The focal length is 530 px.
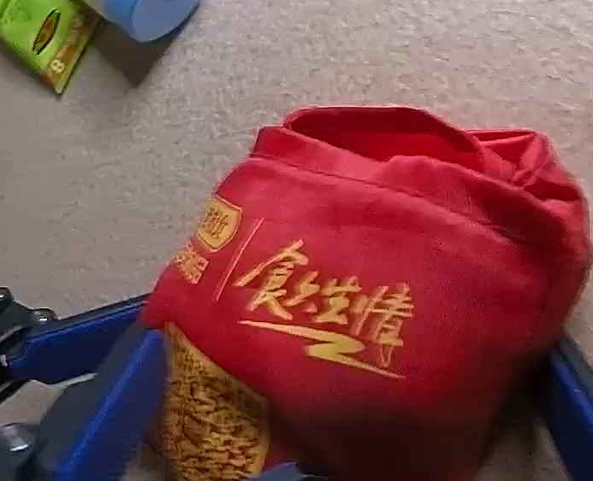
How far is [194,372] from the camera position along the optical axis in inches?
4.41

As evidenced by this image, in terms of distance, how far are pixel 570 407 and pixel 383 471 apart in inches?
1.49

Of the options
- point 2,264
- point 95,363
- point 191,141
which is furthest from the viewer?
point 2,264

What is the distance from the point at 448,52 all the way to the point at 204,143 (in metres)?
0.091

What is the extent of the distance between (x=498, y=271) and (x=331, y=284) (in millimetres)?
30

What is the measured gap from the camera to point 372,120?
114mm

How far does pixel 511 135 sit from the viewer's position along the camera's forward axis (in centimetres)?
10.3

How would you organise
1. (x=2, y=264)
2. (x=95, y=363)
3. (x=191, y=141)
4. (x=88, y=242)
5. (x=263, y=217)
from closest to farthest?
(x=263, y=217) < (x=95, y=363) < (x=191, y=141) < (x=88, y=242) < (x=2, y=264)

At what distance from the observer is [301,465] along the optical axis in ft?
0.310

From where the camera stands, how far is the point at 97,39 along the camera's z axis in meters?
0.241

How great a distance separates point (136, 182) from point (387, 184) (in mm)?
131

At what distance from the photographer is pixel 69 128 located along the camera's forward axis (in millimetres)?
237

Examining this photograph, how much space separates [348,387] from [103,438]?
4.4 cm

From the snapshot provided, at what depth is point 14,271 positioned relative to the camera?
0.798ft

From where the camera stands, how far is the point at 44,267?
22.7 cm

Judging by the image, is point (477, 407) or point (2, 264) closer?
point (477, 407)

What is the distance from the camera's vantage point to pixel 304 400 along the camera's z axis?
0.094 m

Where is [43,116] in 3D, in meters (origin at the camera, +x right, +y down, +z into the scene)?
(-0.137, -0.063, 0.254)

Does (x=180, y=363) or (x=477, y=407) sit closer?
(x=477, y=407)

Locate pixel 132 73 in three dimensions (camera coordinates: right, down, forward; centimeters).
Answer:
(-7.4, -7.2, 21.8)

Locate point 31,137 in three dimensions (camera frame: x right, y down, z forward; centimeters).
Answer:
(-14.4, -5.2, 25.7)

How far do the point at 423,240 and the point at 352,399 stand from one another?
0.031 metres
